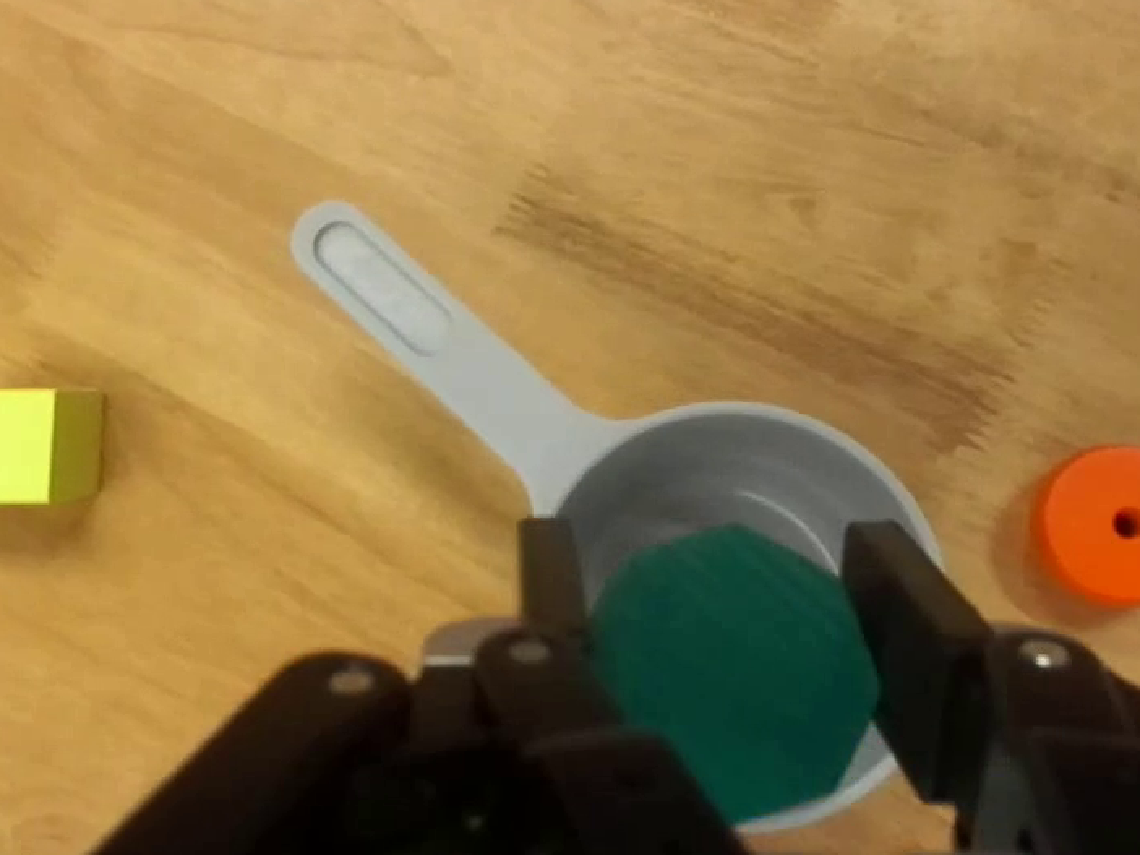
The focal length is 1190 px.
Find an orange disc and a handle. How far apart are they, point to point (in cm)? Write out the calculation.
Orange disc: at (1118, 506), depth ≈ 27.0 cm
Handle: at (534, 430), depth ≈ 24.5 cm
Offset in the image plane ≈ 13.4 cm
Depth offset = 27.0 - 24.5 = 2.5 cm
Total distance = sqrt(offset in the image plane^2 + depth offset^2) = sqrt(13.4^2 + 2.5^2) = 13.6 cm
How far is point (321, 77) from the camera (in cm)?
33.0
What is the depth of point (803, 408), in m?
0.30
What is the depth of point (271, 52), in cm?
33.3
